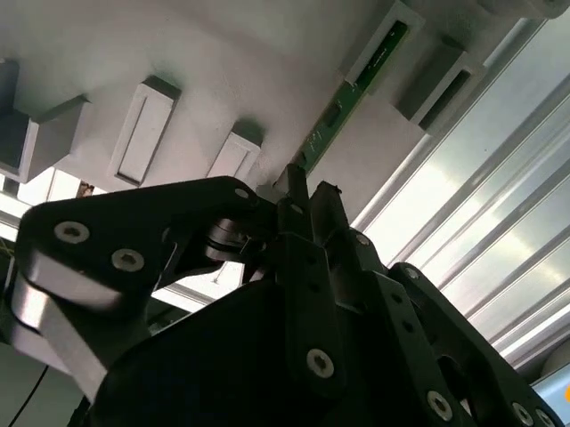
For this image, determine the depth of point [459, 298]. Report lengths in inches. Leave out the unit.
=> 10.2
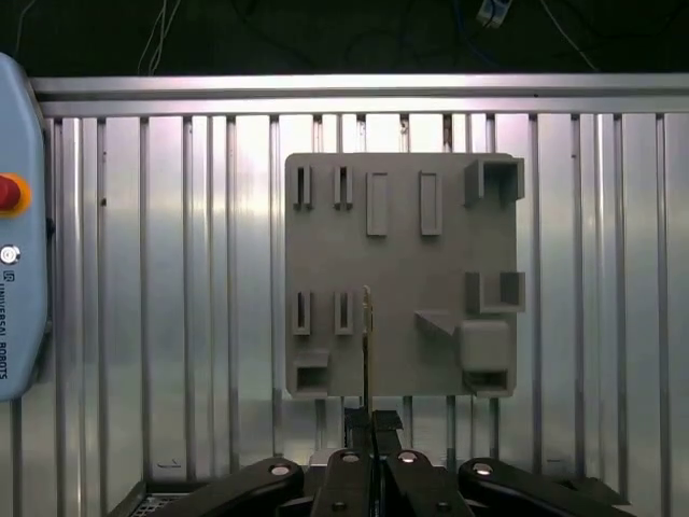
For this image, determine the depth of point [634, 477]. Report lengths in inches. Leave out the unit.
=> 15.2
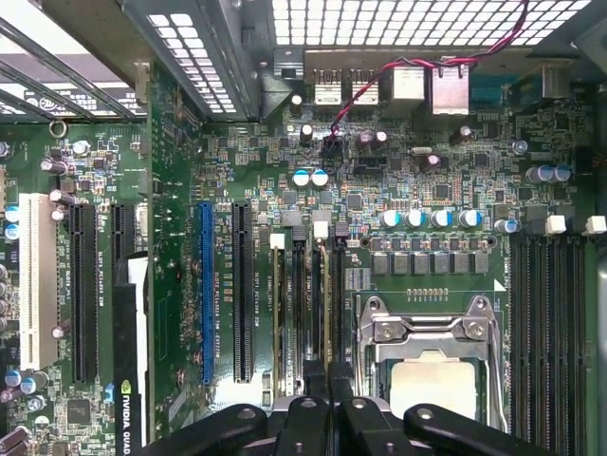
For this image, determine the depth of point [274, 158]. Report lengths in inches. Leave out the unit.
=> 7.7
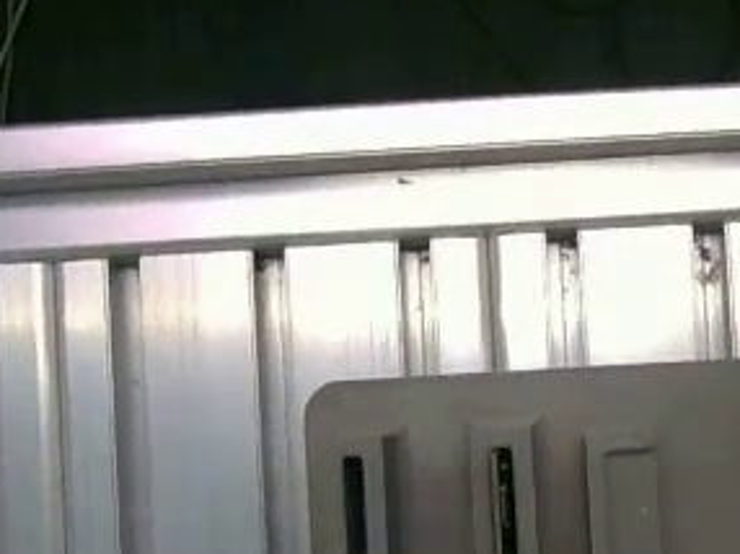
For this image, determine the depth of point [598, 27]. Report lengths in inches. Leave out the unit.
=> 43.8
